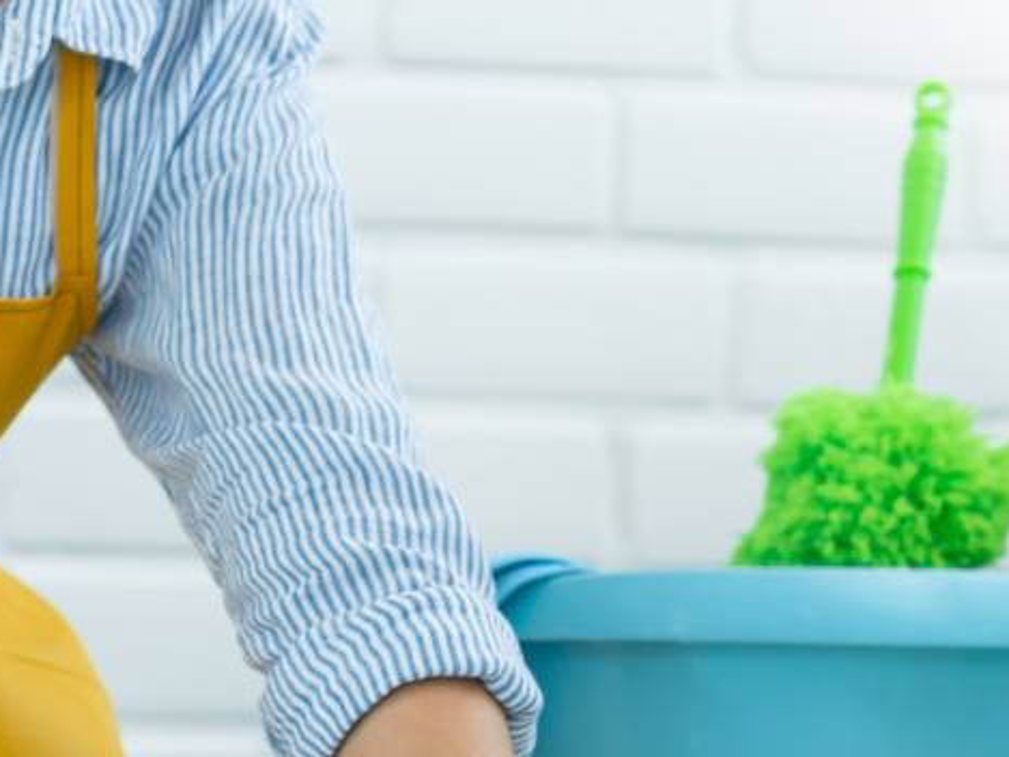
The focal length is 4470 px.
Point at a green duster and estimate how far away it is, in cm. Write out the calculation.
Location: (887, 433)
Endpoints: (868, 562), (945, 93)
Apparent span = sqrt((945 - 868)^2 + (562 - 93)^2) = 475 px
Physical span: about 23.7 cm
Depth = focal length * physical span / apparent span = 4470 * 23.7 / 475 = 223.0 cm
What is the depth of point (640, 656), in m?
2.200
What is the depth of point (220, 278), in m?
2.003
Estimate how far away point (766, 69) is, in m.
2.576
